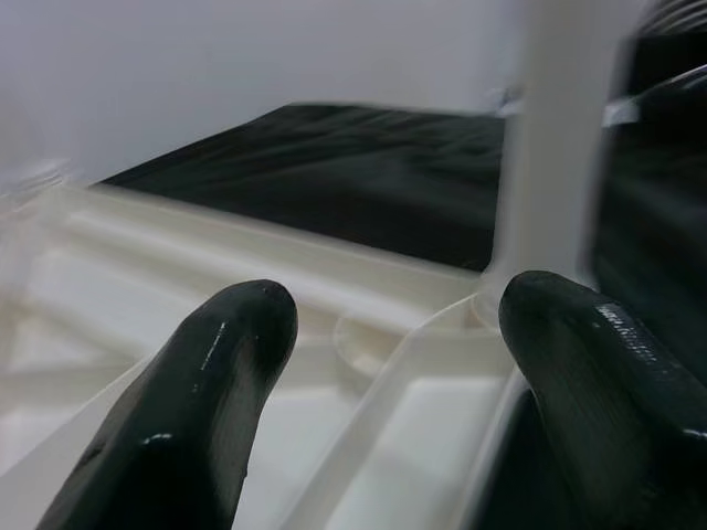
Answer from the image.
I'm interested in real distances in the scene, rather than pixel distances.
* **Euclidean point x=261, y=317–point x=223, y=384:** 22 millimetres
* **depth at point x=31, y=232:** 371 millimetres
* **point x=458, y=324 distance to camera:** 219 millimetres
